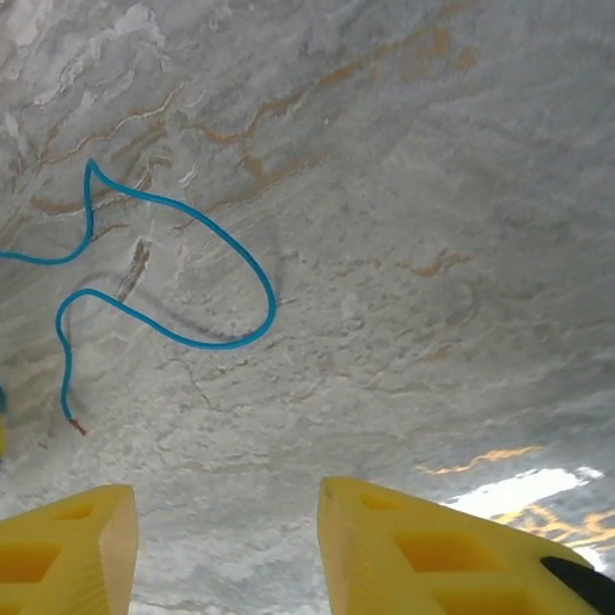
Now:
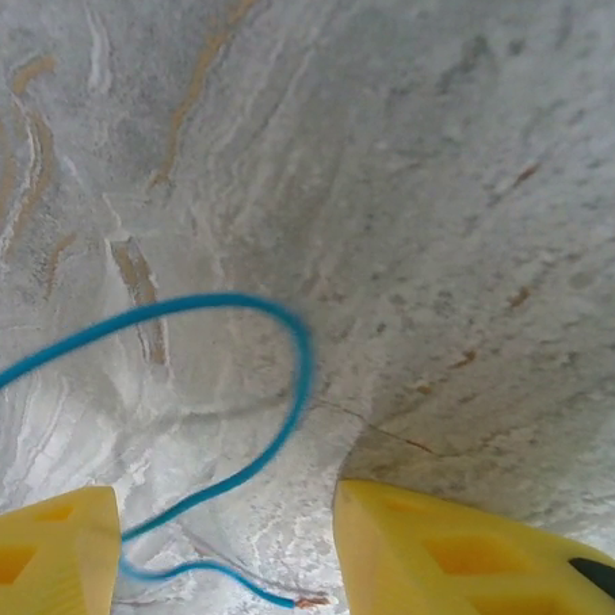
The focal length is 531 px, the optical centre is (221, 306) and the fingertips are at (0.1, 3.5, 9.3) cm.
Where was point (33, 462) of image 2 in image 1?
out of view
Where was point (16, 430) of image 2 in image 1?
[0, 300]
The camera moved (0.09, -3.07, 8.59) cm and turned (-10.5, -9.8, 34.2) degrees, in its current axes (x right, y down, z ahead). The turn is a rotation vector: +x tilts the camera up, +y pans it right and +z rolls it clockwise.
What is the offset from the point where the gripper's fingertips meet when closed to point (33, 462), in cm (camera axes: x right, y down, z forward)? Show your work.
Same point in image 1: out of view, so can't triangulate
Depth by eye: about 13.8 cm
Right of the camera = (x - centre x) * depth / focal length = (33 - 221) * 13.8 / 531 = -4.9 cm
Down from the camera = (y - centre y) * depth / focal length = (462 - 306) * 13.8 / 531 = 4.1 cm
From the fingertips = (right, down, depth) - fingertips = (-4.9, 4.1, 13.8) - (0.1, 3.5, 9.3) = (-5.0, 0.6, 4.5) cm
Between the fingers? no
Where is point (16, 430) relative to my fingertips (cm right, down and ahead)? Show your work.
Same point in image 1: (0, 300)
Lens distortion: small
Without the rotation = (0, 300) rotated by (10.5, 9.8, -34.2) degrees = (101, 304)
Shift in y = 304 - 430 = -126 px
Pixels from centre = 304 - 306 = -2 px
Depth = (focal length * move down - pixels from centre * move ahead) / shift = (531 * (-3.07) - (-2) * 8.59) / (-126) = (-1630.17 - (-17.18)) / (-126) = -1612.99 / (-126) = 12.8 cm
Right of the camera = (x - centre x) * depth / focal length = (16 - 221) * 12.8 / 531 = -4.9 cm
Down from the camera = (y - centre y) * depth / focal length = (430 - 306) * 12.8 / 531 = 3.0 cm
From the fingertips = (right, down, depth) - fingertips = (-4.9, 3.0, 12.8) - (0.1, 3.5, 9.3) = (-5.0, -0.5, 3.5) cm
Between the fingers? no
